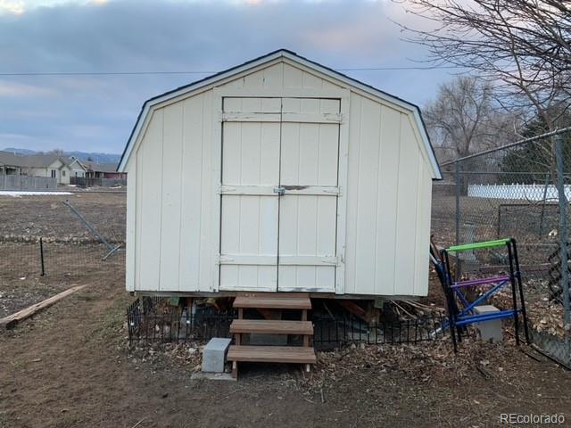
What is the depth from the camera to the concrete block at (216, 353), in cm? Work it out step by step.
Opposite edges: (218, 337), (210, 373)
True span across the view ~ 32.7 cm
Span in the image = sqrt((218 - 210)**2 + (373 - 337)**2) = 37 px
Focal length ~ 440 px
Depth = focal length * true span / span in the image = 440 * 32.7 / 37 = 388.9 cm
